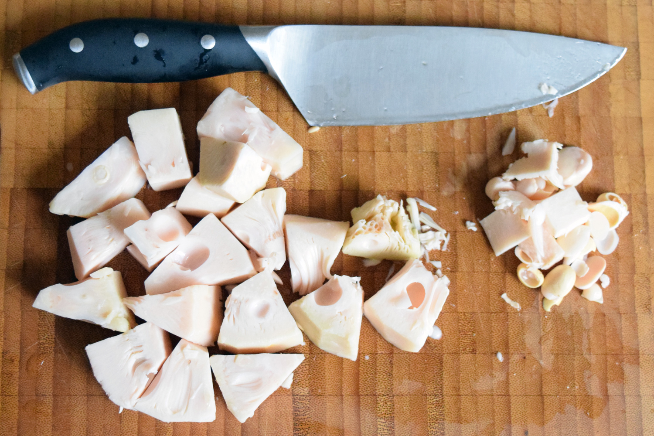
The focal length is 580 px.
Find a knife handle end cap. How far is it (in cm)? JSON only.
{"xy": [23, 73], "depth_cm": 29.1}
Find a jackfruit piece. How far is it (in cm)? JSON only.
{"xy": [202, 259], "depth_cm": 29.8}
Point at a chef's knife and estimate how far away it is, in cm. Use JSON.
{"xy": [334, 64], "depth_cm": 30.6}
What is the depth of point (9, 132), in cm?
30.8
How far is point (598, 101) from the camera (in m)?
0.33
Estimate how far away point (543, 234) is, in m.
0.31
